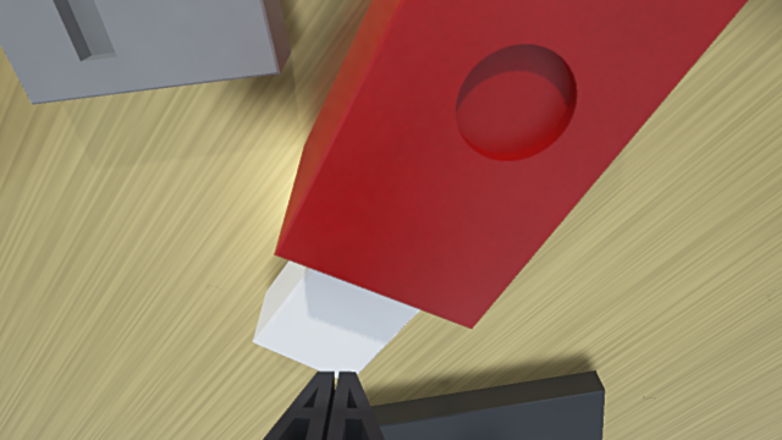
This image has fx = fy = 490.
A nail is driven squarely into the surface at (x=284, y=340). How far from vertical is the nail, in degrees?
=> 0°
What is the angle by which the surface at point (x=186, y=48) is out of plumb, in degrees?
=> 90°
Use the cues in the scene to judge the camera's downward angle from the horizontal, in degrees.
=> 57°
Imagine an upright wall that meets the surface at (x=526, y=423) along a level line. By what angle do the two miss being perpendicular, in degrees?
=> 0°
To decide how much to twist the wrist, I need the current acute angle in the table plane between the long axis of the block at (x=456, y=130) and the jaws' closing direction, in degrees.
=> 63°
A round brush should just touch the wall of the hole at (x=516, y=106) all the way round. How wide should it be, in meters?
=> 0.02 m
